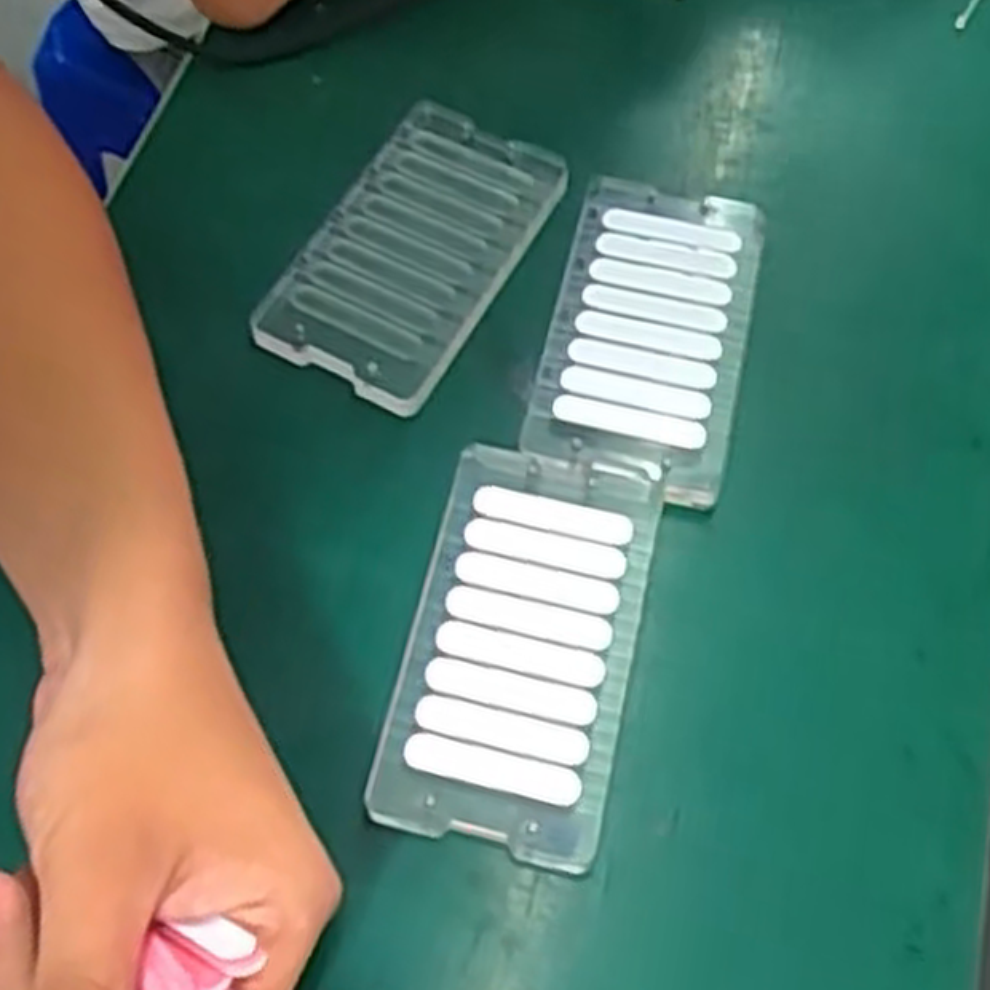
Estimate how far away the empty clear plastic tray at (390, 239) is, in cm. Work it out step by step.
Opposite edges: (526, 144), (356, 396)
Real size ≈ 11.2 cm
Size in the image = sqrt((526 - 356)^2 + (396 - 144)^2) = 304 px
Focal length ≈ 1260 px
Depth = focal length * real size / size in the image = 1260 * 11.2 / 304 = 46.4 cm
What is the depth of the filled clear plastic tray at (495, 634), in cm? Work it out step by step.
Opposite edges: (612, 459), (514, 860)
Real size ≈ 12.8 cm
Size in the image = sqrt((612 - 514)^2 + (860 - 459)^2) = 413 px
Depth = focal length * real size / size in the image = 1260 * 12.8 / 413 = 39.1 cm
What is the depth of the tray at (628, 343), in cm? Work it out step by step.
Opposite edges: (743, 201), (666, 502)
Real size ≈ 11.0 cm
Size in the image = sqrt((743 - 666)^2 + (502 - 201)^2) = 311 px
Depth = focal length * real size / size in the image = 1260 * 11.0 / 311 = 44.6 cm
